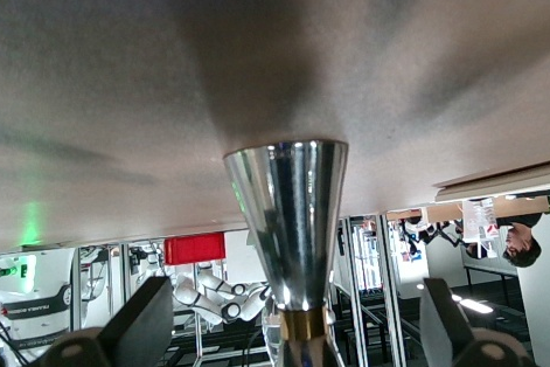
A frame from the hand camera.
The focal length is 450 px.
the jigger at (286, 182) fingertip range (cm):
5.9
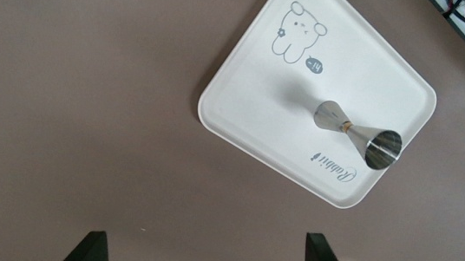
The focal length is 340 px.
the silver jigger at (379, 146) fingertip range (cm):
25.9
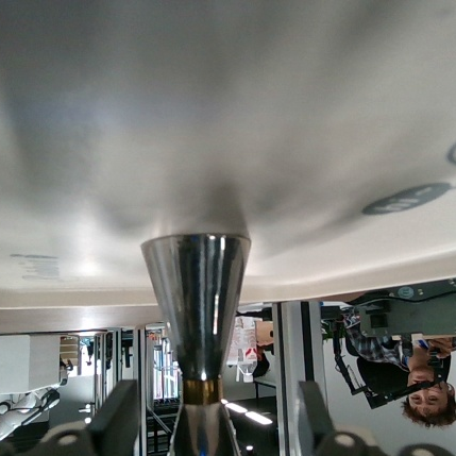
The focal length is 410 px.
the jigger at (195, 270) fingertip range (cm):
6.6
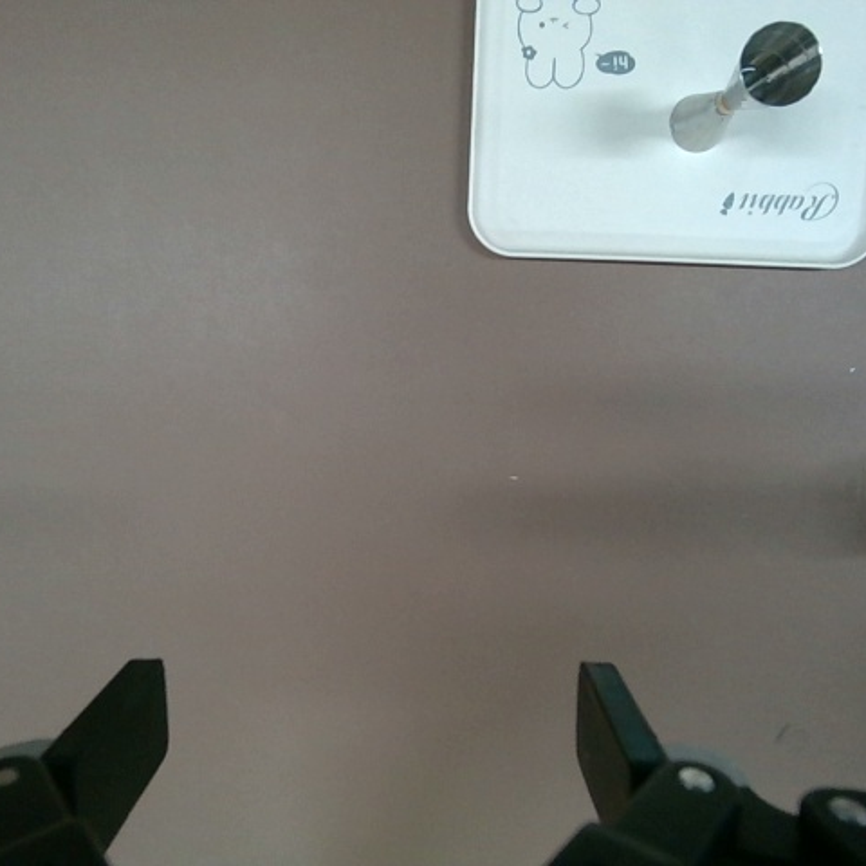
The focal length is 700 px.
the silver jigger at (780, 64) fingertip range (cm):
42.1
